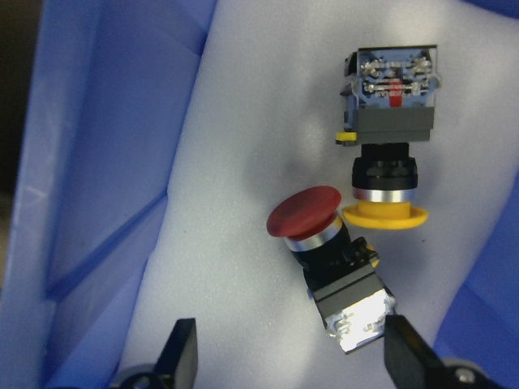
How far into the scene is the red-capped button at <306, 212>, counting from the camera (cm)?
17.3 cm.

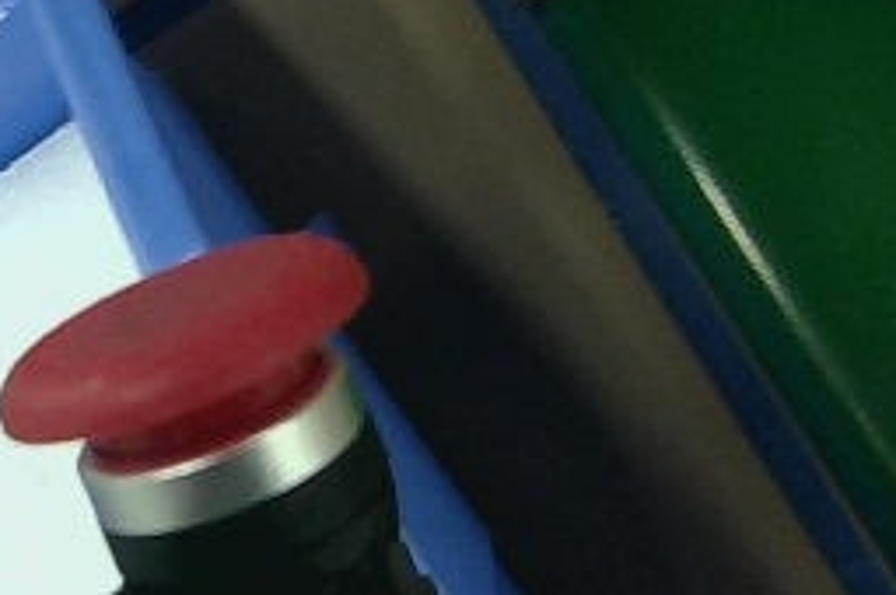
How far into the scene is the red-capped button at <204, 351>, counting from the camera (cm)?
15.2 cm.

